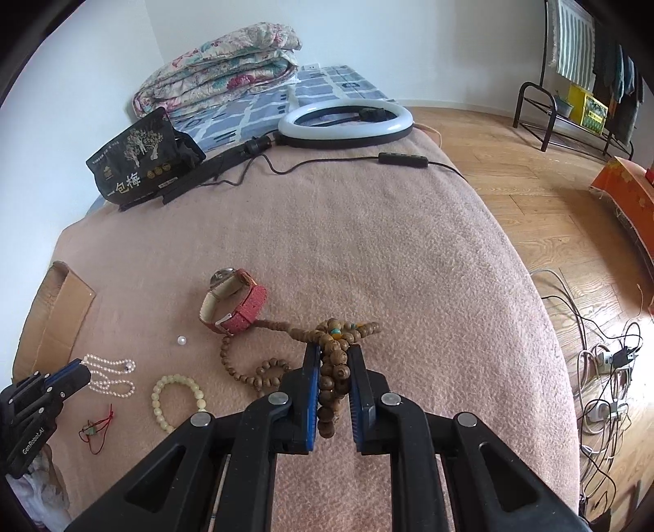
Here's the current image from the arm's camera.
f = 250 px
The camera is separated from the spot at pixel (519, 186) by 0.745 m.
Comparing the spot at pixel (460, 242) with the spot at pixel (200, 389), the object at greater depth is the spot at pixel (460, 242).
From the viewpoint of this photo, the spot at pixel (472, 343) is 0.171 m away.
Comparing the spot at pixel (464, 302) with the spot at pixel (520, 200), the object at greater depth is the spot at pixel (520, 200).
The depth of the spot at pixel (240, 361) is 0.188 m.
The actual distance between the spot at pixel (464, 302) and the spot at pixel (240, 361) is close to 0.191 m.
